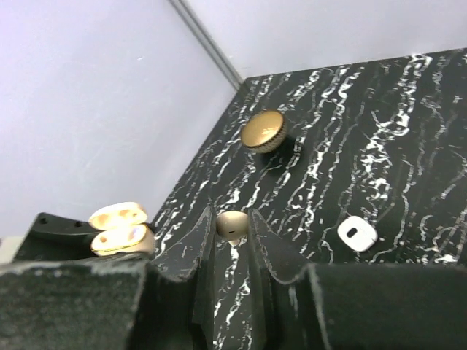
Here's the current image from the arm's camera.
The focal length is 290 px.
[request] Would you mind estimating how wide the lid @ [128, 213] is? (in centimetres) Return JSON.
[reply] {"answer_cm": 2}
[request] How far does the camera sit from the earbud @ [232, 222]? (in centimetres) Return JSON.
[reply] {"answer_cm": 14}
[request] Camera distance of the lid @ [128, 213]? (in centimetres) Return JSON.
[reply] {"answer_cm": 25}
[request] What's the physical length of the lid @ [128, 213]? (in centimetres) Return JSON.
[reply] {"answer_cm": 5}
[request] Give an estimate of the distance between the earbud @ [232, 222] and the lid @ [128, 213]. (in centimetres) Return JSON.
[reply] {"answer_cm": 15}
